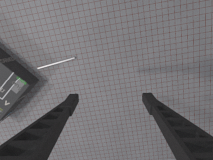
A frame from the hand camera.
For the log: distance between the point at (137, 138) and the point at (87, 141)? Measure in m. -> 0.113m
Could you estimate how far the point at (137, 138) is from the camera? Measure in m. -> 0.308m
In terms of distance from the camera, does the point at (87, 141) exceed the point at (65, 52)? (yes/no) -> yes
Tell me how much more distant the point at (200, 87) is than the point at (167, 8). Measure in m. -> 0.038m
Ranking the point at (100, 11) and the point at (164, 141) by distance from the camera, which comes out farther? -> the point at (164, 141)
